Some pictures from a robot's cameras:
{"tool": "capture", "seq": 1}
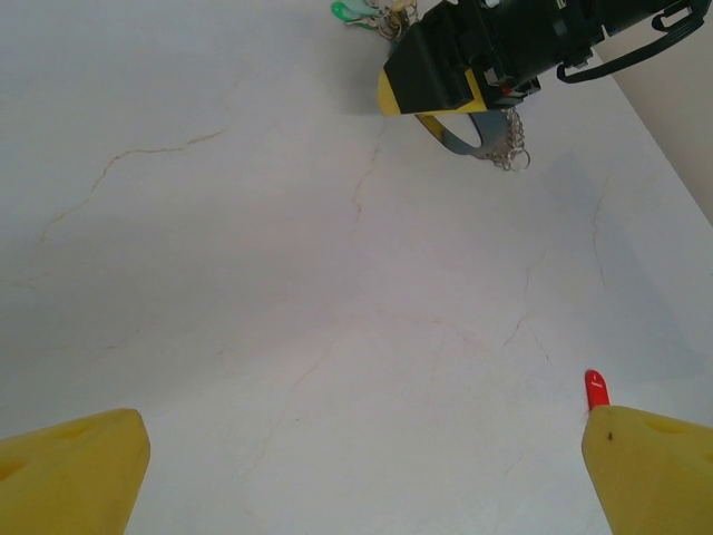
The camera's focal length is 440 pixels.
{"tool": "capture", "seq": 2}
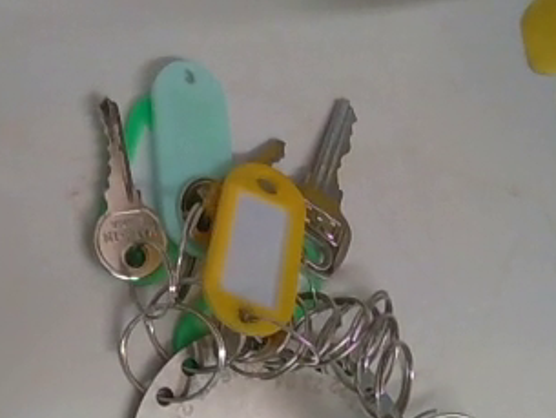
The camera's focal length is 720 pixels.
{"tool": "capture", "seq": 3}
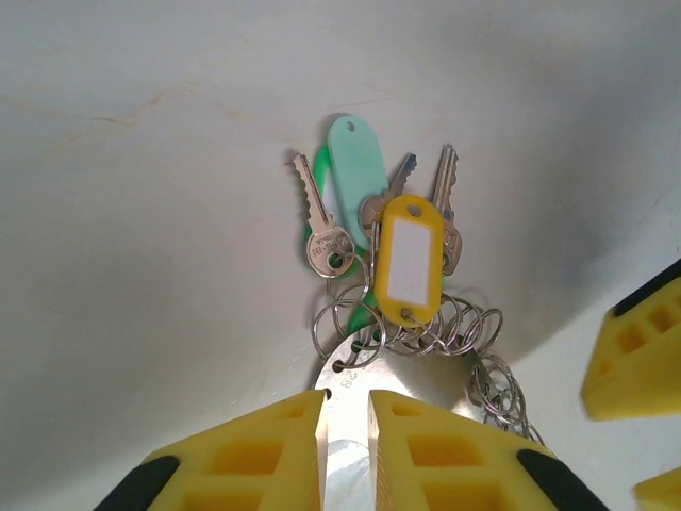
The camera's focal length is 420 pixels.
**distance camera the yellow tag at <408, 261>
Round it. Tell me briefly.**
Estimated at 14 centimetres.

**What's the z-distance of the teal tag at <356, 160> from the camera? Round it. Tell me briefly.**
Depth: 15 centimetres.

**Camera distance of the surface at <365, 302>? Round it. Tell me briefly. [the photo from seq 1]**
Depth: 29 centimetres.

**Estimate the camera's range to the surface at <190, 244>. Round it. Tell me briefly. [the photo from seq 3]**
It's roughly 12 centimetres from the lens.

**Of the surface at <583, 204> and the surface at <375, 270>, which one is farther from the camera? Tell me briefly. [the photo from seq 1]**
That's the surface at <583, 204>.

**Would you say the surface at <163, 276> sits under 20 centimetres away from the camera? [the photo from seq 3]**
yes

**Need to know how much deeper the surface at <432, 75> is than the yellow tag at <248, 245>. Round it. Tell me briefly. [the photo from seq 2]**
7 centimetres farther.

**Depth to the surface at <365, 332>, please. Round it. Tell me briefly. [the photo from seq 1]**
I'd say 28 centimetres.

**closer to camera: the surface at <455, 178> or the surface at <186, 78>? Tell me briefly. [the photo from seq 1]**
The closer one is the surface at <186, 78>.

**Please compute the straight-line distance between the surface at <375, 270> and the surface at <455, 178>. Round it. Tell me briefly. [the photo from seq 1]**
That's roughly 13 centimetres.

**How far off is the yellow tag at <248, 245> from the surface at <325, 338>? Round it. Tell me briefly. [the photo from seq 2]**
Around 4 centimetres, point to point.

